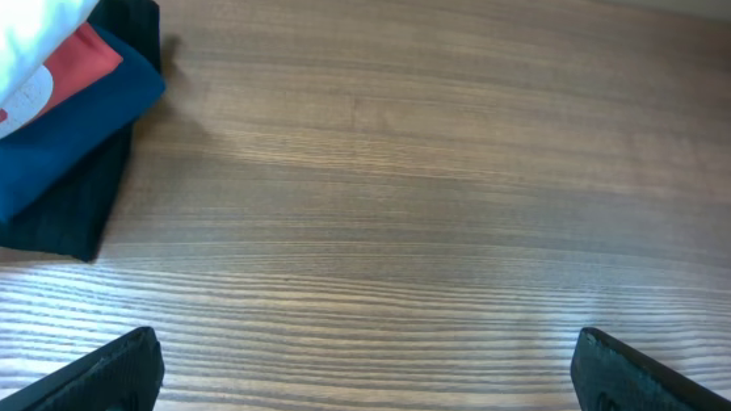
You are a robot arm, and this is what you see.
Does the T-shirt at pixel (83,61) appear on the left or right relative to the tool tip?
left
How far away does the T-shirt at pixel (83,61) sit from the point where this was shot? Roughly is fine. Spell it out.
thirty centimetres
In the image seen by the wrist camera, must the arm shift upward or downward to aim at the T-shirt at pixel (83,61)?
up
